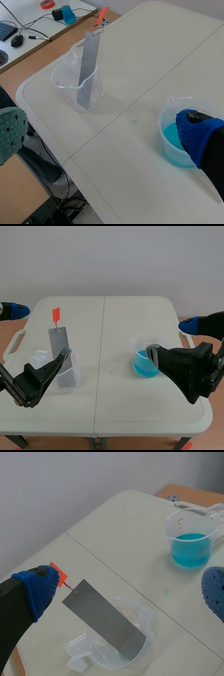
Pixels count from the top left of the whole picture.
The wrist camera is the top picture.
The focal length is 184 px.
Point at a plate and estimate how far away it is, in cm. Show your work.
Location: (87, 70)
Endpoints: (81, 106), (93, 31)
Apparent size = √((93 − 81)² + (106 − 31)²) = 76 px
Real size ≈ 14.2 cm
Distance = focal length × real size ÷ apparent size = 184 × 14.2 ÷ 76 = 34.4 cm
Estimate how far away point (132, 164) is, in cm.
32.3
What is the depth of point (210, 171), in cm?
8.9
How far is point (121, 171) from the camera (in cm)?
31.9
